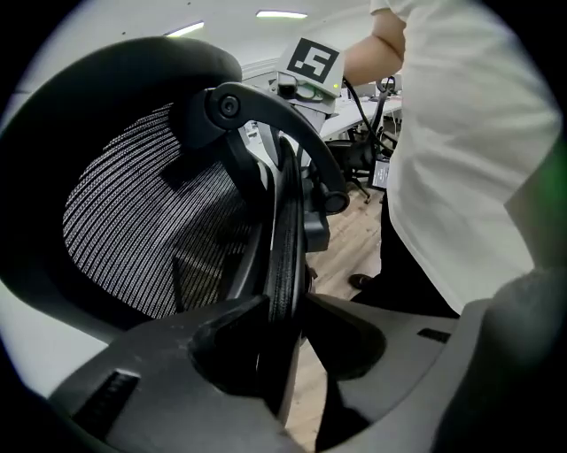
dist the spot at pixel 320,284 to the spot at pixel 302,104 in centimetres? 115.6
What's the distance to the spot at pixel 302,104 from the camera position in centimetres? 15.9
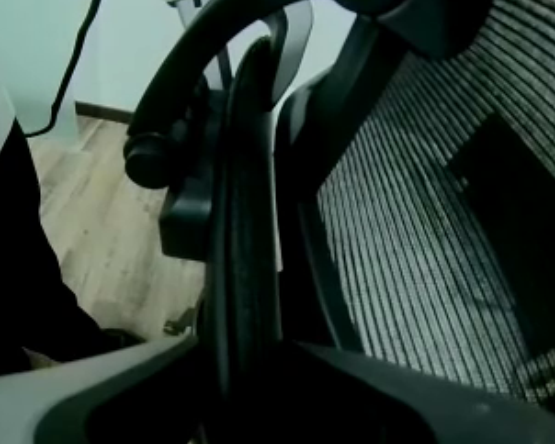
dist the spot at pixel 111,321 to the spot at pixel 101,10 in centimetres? 157.1
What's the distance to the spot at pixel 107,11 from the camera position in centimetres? 106.6
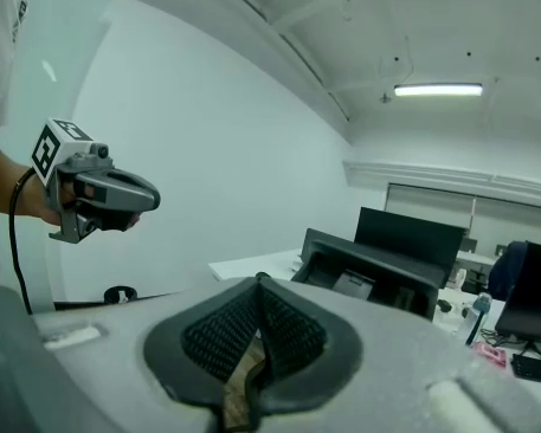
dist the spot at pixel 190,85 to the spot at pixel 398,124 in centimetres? 403.8
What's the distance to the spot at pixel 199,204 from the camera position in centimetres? 158.3
